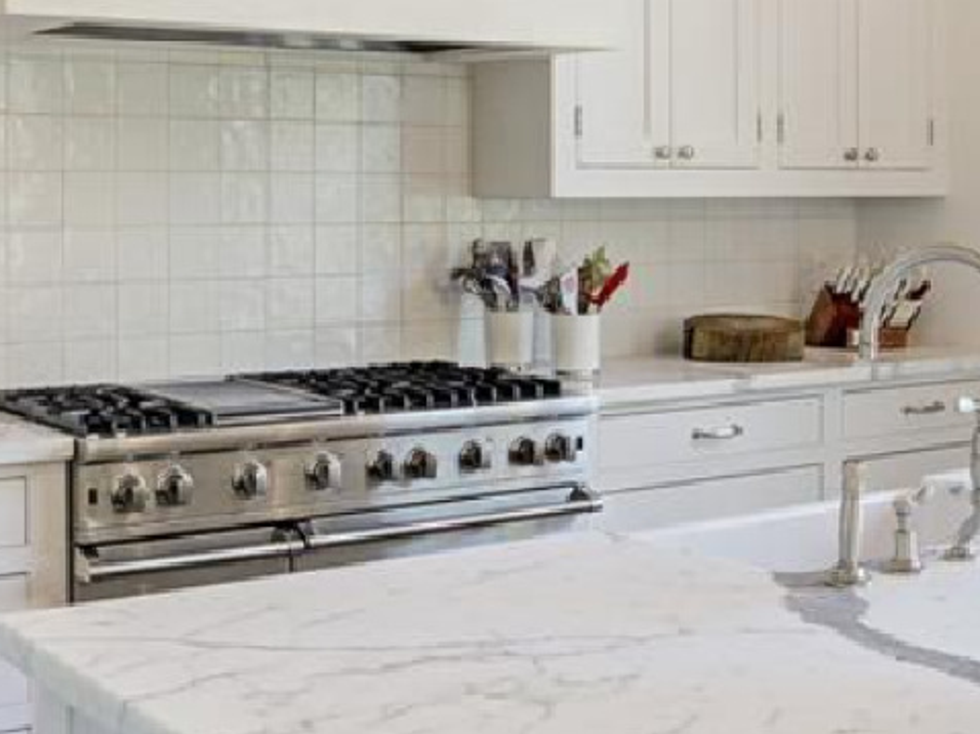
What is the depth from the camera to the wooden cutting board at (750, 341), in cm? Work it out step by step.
Edge pixels: (681, 338), (805, 338)
Physical size across the line of sight ~ 31.5 cm
Apparent size = 805 - 681 = 124 px
Focal length ~ 1710 px
Depth = focal length * physical size / apparent size = 1710 * 31.5 / 124 = 434.4 cm
